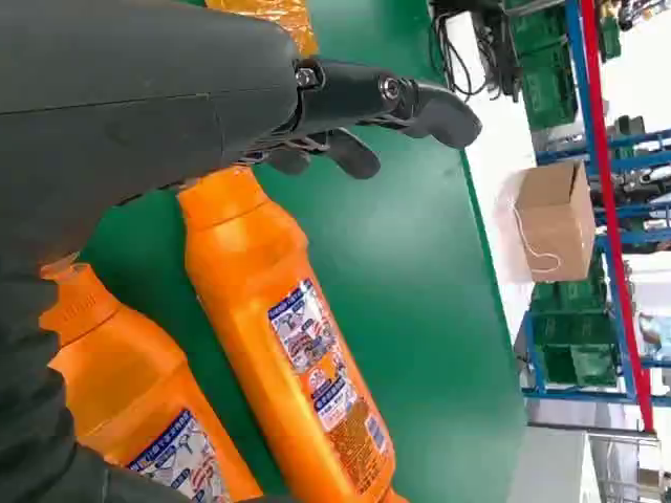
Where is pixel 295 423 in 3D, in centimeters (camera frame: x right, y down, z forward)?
(-2.6, 11.4, 29.9)

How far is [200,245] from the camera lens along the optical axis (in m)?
0.287

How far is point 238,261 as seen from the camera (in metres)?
0.285

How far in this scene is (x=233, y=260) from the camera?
28.4cm

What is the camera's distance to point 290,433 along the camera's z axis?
30.1 centimetres

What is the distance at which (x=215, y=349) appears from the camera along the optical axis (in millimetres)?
326

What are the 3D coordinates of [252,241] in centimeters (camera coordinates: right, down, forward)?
(-5.2, -0.6, 29.0)

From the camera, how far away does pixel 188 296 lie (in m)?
0.313

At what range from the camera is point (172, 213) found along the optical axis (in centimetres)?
31.2

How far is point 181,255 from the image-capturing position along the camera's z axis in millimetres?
313

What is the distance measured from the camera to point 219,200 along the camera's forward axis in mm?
287
